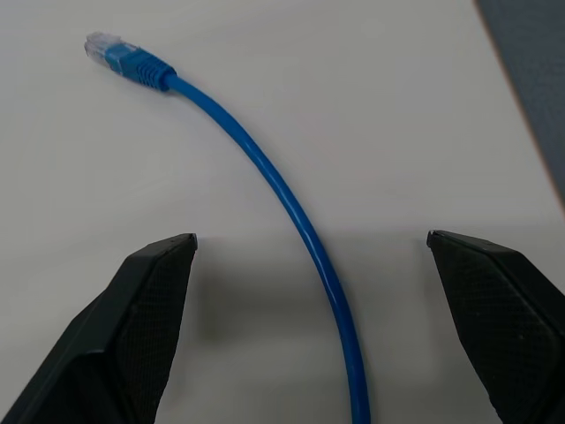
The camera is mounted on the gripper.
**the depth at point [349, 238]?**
About 10.5 cm.

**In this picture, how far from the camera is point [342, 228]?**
About 10.6 cm.

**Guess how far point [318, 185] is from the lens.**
About 11.0 cm.

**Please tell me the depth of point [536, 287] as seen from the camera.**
About 6.4 cm.

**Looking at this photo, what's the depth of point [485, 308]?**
About 7.3 cm.

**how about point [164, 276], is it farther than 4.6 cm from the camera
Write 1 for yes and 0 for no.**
1

